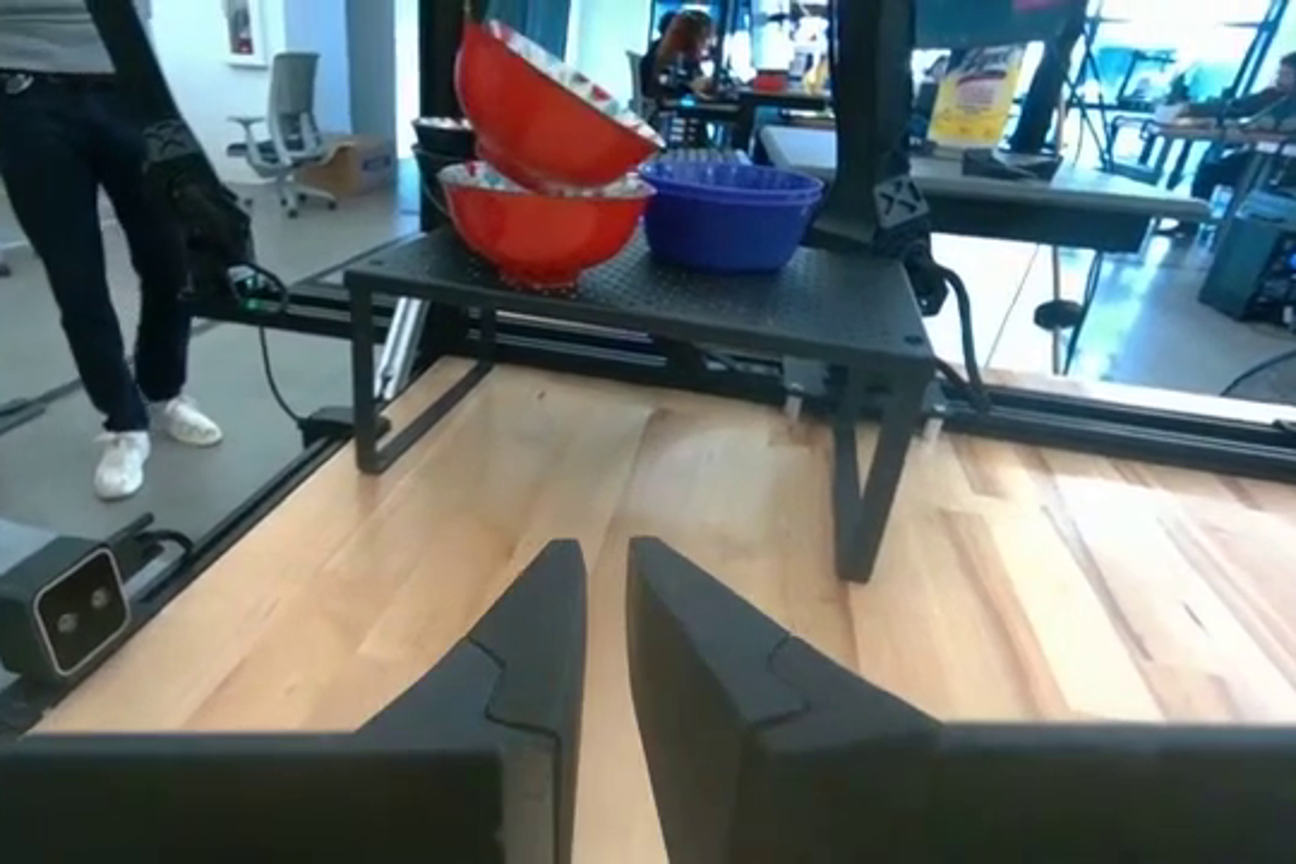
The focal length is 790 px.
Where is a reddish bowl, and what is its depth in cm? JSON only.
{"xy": [567, 140], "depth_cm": 37.8}
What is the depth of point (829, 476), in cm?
54.7
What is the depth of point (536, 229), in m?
0.404
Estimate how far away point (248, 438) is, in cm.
235.9
